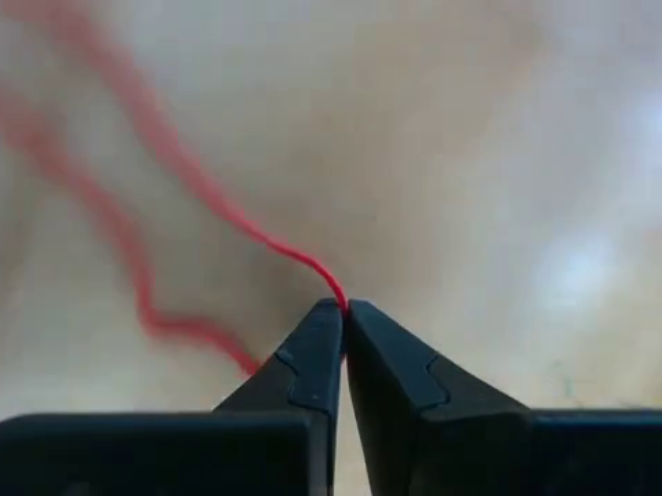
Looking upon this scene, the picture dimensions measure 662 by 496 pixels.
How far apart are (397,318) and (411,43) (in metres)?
0.065

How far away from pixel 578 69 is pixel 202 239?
99 mm

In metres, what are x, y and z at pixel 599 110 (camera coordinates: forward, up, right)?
(0.117, 0.035, 0.068)

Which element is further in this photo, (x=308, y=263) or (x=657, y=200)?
(x=657, y=200)

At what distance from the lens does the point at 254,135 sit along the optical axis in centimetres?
9.6

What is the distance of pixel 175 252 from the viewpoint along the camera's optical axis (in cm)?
9.7

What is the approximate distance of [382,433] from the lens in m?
0.078

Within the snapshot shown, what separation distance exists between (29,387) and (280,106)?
0.083m

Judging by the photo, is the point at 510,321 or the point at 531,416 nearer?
the point at 531,416

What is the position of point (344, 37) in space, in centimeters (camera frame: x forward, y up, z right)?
(9.6, 4.5, 0.3)

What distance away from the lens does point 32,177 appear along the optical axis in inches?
3.40

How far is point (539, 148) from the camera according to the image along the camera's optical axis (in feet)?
0.377

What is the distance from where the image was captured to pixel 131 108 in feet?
0.289

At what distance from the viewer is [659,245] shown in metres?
0.133

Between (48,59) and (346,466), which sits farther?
(346,466)

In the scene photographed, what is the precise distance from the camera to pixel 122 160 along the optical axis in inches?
3.54

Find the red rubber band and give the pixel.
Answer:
(338, 295)

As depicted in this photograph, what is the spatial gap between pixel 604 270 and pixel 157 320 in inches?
4.72
